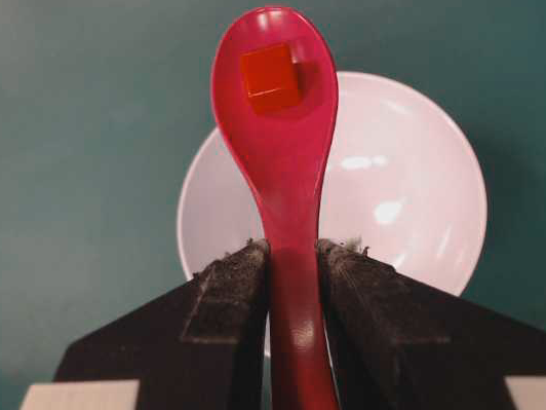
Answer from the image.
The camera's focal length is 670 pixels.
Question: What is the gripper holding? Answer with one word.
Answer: Spoon

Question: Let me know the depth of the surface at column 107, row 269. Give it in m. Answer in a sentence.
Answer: It's about 0.411 m away.

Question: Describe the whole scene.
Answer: A dark gripper holds a red spoon that carries a small orange-red cube. Behind the spoon is a round white bowl on a dark green surface.

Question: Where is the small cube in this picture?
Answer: The cube is resting in the head of the spoon.

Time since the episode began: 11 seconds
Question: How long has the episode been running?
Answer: 11 seconds

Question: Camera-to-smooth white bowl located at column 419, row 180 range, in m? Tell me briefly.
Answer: About 0.352 m from the camera.

